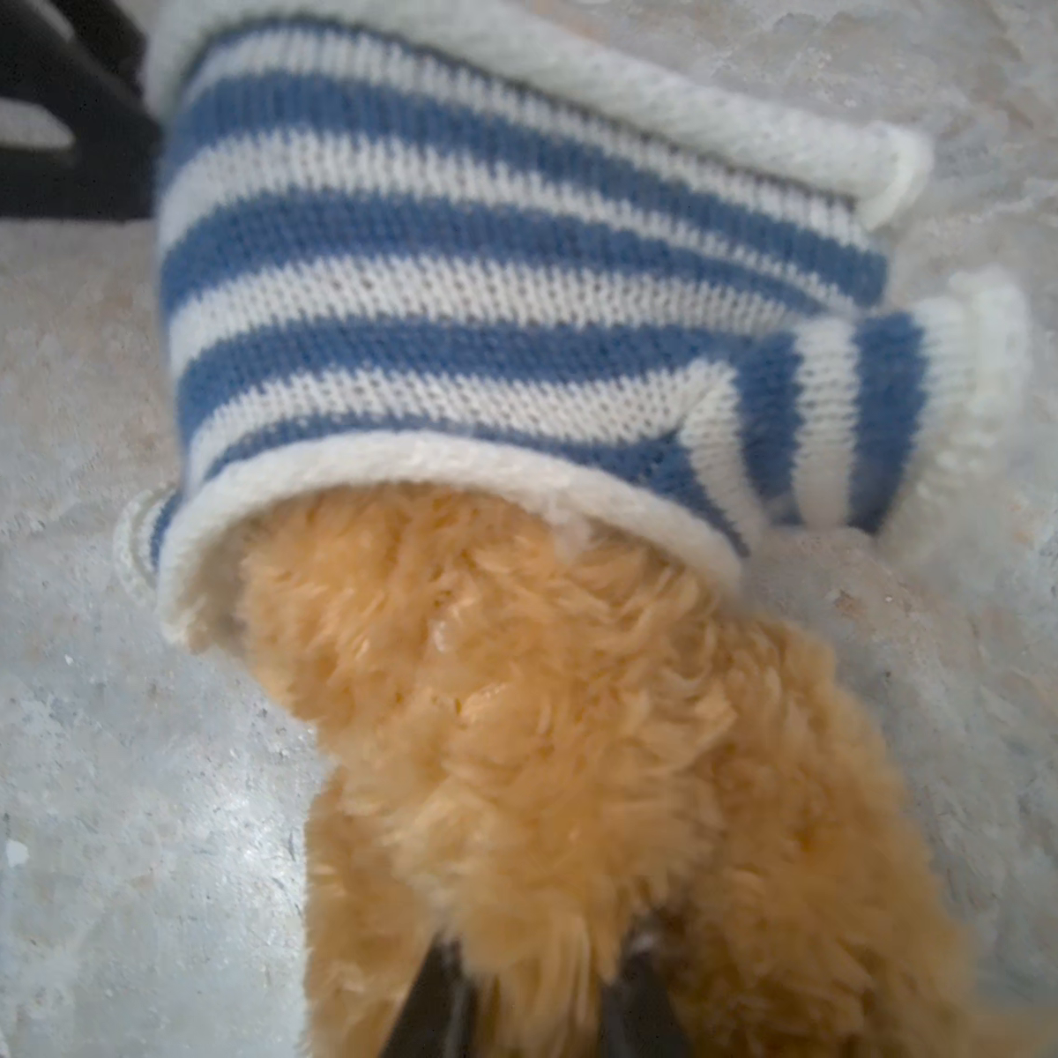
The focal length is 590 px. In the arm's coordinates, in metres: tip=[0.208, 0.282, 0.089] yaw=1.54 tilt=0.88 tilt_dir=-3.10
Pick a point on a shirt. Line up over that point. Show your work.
Shirt: at (486, 274)
Going straight down, the gripper lands at: (515, 909)
Offset right in the picture ≈ 0.000 m
Offset up in the picture ≈ 0.072 m
Picture right, in the arm's axes = (cos(yaw), sin(yaw)) = (cos(1.54), sin(1.54)) = (0.031, 1.000)
Picture up, in the arm's axes = (-sin(yaw), cos(yaw)) = (-1.000, 0.031)
Move = offset right × picture right + offset up × picture up = 0.000 × (0.031, 1.000) + 0.072 × (-1.000, 0.031) = (-0.072, 0.002) m
Goal = tip + move = (0.208, 0.282) + (-0.072, 0.002) = (0.136, 0.284) m
Distance to move = √((-0.072)² + 0.002²) = 0.072 m
Lined up before moving (within 0.02 m)? 0.072 ≥ 0.02, so no
